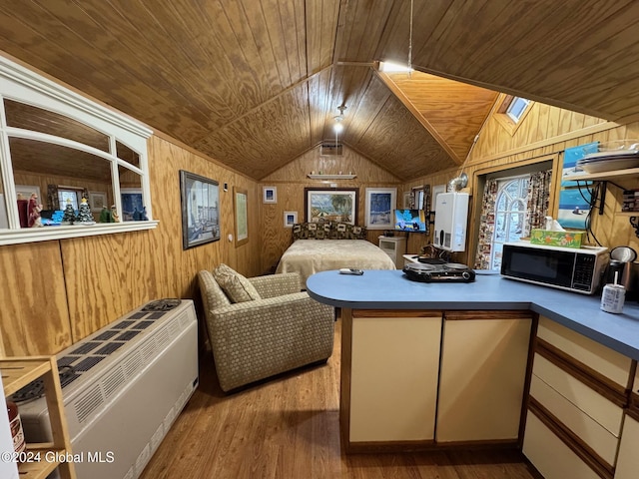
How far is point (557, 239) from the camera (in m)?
1.654
